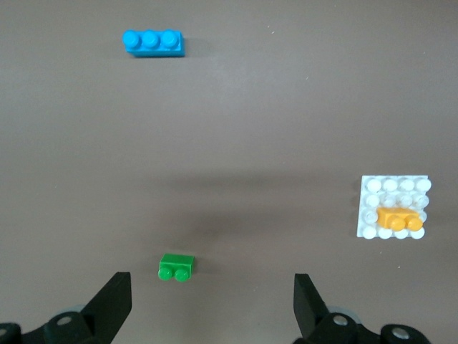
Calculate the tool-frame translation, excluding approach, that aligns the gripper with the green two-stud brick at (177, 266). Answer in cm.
left: 9.6 cm, down: 15.0 cm

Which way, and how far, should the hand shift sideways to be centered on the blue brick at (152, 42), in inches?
left: 4.7 in

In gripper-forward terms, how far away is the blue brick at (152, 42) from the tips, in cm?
31.7 cm

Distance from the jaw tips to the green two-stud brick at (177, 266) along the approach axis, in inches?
14.4 in

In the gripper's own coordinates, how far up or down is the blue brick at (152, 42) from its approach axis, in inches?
up: 10.0 in

